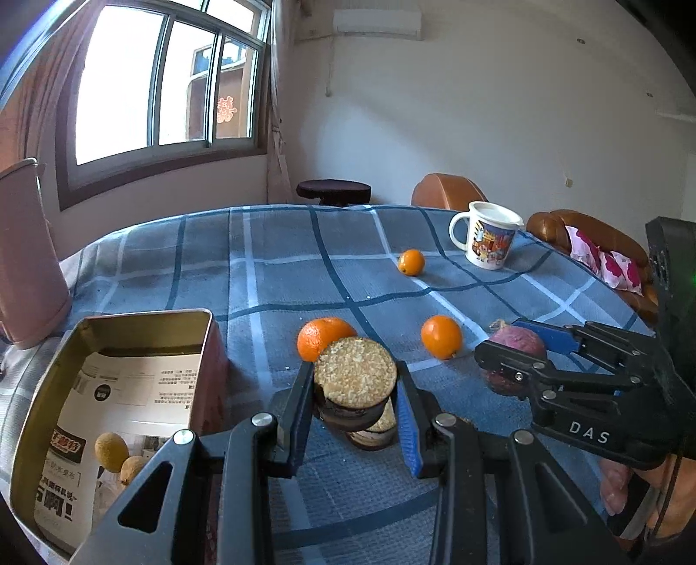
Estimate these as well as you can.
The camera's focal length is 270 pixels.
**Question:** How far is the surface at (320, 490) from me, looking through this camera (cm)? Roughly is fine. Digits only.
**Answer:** 12

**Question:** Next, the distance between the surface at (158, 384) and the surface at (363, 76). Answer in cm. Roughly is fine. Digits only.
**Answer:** 268

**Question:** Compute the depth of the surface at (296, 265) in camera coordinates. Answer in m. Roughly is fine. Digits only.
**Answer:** 0.34

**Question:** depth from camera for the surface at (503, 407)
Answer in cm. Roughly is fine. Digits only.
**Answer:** 18

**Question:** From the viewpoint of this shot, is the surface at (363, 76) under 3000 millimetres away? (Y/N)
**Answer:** Y

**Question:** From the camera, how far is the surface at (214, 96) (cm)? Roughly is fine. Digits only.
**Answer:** 121

